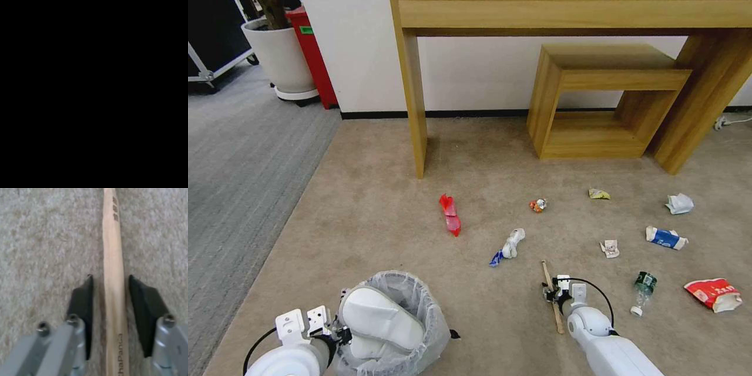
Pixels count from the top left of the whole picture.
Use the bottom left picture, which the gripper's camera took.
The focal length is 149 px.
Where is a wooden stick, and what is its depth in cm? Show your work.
Location: (113, 280)
Endpoints: (104, 282), (124, 281)
Span in pixels = √((124 - 104)² + (282 - 281)²) = 20 px
True span ≈ 1.6 cm
Depth = focal length × true span / span in pixels = 149 × 1.6 / 20 = 11.9 cm
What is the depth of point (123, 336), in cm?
10.5
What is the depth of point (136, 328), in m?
0.12
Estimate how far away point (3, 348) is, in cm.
12.1
